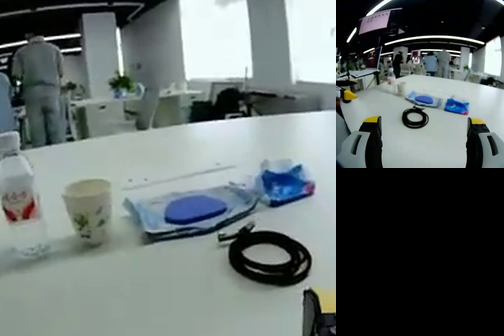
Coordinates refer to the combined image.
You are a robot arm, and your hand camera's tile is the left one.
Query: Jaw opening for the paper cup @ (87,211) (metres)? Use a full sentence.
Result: The paper cup @ (87,211) is approximately 0.06 m in width.
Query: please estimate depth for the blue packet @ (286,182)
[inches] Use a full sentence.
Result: From the lens, the blue packet @ (286,182) is about 20 in away.
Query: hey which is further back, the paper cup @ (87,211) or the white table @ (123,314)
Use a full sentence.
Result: Of the paper cup @ (87,211) and the white table @ (123,314), the more distant from the viewpoint is the paper cup.
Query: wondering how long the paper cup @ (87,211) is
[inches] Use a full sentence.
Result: Taking its longest dimension, the paper cup @ (87,211) measures about 4 in.
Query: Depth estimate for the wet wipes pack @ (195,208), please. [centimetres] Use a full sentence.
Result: From where the picture was taken, the wet wipes pack @ (195,208) is about 46 cm away.
